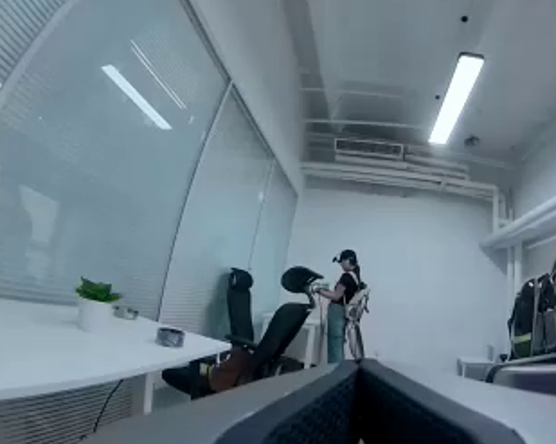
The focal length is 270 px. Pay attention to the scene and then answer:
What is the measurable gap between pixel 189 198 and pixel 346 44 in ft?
6.97

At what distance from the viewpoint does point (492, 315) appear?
276.6cm

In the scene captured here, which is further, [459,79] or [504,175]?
[504,175]

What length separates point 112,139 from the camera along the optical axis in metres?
1.12

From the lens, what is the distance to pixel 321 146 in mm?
3964

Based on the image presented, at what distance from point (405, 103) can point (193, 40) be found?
2509 millimetres

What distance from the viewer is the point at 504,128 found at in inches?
96.13

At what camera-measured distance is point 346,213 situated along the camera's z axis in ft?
12.28

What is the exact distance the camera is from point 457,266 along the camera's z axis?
3.09 meters

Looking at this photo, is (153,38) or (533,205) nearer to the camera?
(153,38)

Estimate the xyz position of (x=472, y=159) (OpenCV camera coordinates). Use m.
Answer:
(2.598, -0.889, 3.001)

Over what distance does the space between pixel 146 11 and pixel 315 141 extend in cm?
305.2

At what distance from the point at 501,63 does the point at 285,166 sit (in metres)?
2.55

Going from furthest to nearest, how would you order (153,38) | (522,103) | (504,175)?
(504,175), (522,103), (153,38)

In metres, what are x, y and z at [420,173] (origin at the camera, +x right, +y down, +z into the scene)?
(1.839, -0.655, 3.182)

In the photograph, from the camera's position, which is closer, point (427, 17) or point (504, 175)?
point (427, 17)

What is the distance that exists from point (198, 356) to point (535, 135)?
13.049ft

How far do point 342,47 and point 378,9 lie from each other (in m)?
0.58

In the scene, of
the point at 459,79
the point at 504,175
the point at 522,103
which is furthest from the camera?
the point at 504,175

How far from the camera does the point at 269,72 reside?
238.8 centimetres

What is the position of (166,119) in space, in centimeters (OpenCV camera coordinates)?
(-60.5, -53.1, 140.5)

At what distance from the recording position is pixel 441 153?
3.19m

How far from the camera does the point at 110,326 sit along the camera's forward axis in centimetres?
89.9
